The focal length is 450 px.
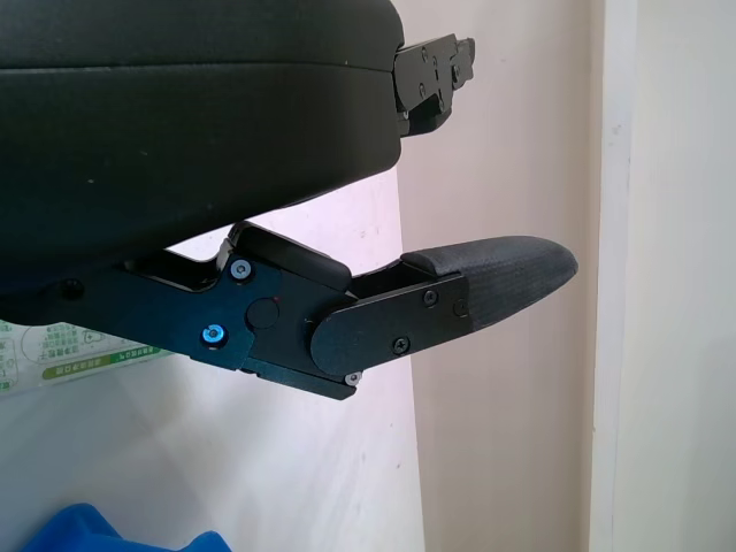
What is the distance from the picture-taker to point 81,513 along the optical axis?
0.173 m

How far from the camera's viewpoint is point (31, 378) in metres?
0.142

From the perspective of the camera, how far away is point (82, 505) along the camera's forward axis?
17.5cm

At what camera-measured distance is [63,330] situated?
0.492 ft

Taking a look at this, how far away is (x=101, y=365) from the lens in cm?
16.3

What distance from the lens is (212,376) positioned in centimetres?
25.1
